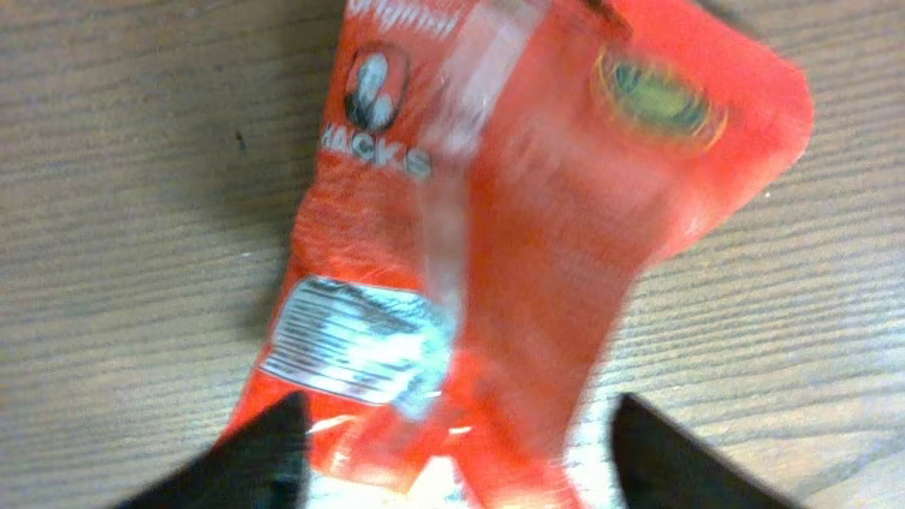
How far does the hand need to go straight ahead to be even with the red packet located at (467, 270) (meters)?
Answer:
Something like 0.02 m.
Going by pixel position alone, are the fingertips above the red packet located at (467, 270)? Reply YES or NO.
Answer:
NO.
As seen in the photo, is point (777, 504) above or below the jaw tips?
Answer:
Point (777, 504) appears below the jaw tips in the photo.
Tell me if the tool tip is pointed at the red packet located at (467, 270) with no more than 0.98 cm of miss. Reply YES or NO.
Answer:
NO
